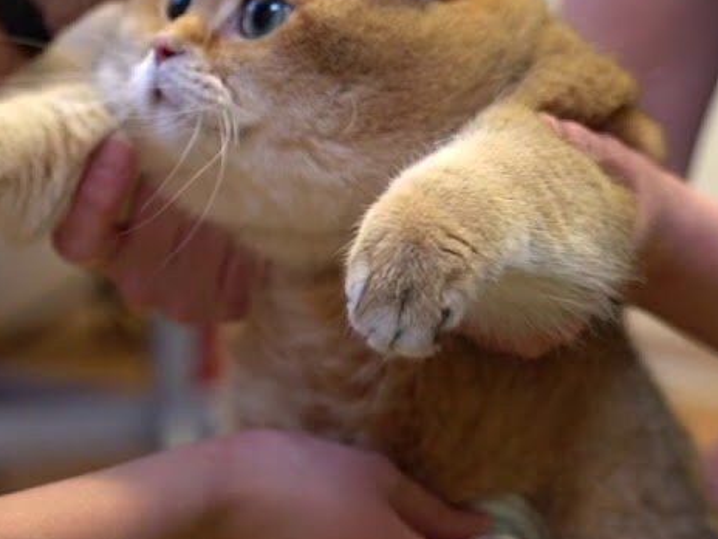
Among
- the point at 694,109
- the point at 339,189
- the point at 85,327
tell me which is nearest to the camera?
the point at 339,189

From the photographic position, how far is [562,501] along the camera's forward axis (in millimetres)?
940

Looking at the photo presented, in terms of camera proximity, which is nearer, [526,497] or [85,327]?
[526,497]

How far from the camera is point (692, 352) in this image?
3.30m

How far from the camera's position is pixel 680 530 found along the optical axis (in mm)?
980

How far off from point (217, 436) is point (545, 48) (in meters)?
0.31

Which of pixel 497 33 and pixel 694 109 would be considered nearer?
pixel 497 33

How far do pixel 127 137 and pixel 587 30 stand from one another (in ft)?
1.47

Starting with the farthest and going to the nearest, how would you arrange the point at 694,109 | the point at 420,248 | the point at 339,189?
the point at 694,109 > the point at 339,189 > the point at 420,248

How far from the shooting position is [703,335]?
988 millimetres

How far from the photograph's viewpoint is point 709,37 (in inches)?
50.1

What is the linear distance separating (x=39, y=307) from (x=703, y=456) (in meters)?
2.49

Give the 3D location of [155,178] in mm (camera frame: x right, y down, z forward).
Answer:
(-130, -58, 953)

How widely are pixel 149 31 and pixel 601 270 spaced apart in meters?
0.36

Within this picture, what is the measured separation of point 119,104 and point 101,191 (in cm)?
6

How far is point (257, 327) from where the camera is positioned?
97 centimetres

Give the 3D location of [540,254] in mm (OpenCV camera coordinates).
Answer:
(90, -7, 762)

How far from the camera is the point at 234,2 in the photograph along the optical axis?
0.93 meters

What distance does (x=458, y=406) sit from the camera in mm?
905

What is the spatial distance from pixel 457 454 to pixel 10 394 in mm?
2152

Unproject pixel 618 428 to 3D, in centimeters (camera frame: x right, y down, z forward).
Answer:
(16, 10, 97)

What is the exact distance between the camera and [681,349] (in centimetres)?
329

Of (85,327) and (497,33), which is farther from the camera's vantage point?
(85,327)
